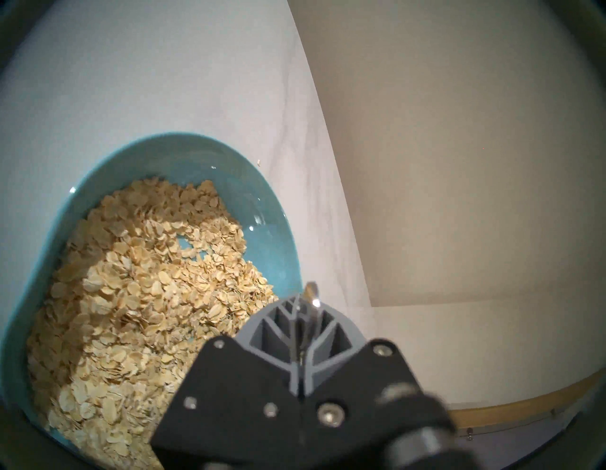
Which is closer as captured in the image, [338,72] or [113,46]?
[113,46]

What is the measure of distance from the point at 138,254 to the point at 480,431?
232.4 centimetres

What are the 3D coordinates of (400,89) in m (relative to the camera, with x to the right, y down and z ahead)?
(0.314, -0.458, 0.675)

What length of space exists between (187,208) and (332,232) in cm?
45.2

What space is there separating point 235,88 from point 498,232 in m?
1.137

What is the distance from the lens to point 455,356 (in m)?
0.995

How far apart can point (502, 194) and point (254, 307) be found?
102.7 centimetres

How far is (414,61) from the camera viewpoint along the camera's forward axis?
2.015ft

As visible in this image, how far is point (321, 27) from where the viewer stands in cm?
61.4

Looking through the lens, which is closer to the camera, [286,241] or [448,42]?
[286,241]

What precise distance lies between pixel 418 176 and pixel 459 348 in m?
0.871

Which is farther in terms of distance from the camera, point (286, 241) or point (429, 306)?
point (429, 306)

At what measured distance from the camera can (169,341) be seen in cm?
12.5

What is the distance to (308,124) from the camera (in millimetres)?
510

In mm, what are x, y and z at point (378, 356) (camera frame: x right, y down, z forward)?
(23, 37, 66)

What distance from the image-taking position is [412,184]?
2.837 feet

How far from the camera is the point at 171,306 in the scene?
12.8cm

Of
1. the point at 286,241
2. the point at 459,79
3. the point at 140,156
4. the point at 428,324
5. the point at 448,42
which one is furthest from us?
the point at 428,324

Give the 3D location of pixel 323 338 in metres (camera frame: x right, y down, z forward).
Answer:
(0.008, 0.038, 0.082)

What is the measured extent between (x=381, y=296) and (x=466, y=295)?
45.7cm

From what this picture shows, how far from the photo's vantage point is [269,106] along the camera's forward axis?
0.336 meters

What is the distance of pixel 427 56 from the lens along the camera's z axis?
593mm

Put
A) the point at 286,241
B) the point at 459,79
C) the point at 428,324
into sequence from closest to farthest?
the point at 286,241 → the point at 459,79 → the point at 428,324
